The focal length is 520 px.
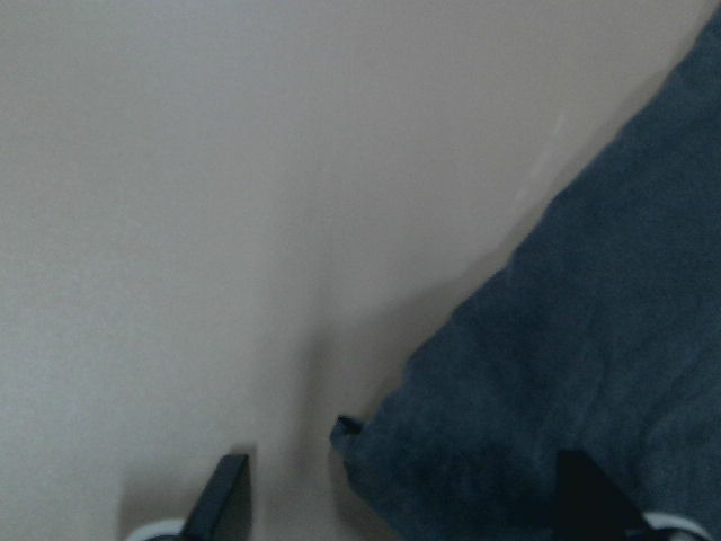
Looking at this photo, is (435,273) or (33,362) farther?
(435,273)

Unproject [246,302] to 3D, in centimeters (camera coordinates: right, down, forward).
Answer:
(-3.6, 0.9, 16.5)

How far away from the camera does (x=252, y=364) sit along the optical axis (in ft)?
0.537

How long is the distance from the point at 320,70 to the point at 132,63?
0.060 meters

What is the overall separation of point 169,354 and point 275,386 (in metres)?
0.033

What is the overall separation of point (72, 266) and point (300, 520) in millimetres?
103

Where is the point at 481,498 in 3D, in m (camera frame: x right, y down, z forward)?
(0.039, 0.073, 0.170)

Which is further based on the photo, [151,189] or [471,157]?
[471,157]

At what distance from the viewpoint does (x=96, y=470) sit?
151 mm

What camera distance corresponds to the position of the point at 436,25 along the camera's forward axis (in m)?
0.195

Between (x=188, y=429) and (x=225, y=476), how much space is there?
3.3 centimetres

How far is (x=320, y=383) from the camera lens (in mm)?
169

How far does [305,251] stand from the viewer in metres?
0.171

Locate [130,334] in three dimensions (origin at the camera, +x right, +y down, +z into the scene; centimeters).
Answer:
(-6.9, 1.8, 15.7)

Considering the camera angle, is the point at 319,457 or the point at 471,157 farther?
the point at 471,157

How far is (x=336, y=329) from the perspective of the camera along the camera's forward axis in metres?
0.172

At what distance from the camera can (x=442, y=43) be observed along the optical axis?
0.194 meters

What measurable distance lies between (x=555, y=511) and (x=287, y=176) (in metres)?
0.126

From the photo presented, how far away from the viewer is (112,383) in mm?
154

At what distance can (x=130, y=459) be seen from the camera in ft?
0.503

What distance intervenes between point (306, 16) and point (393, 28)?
0.103 ft
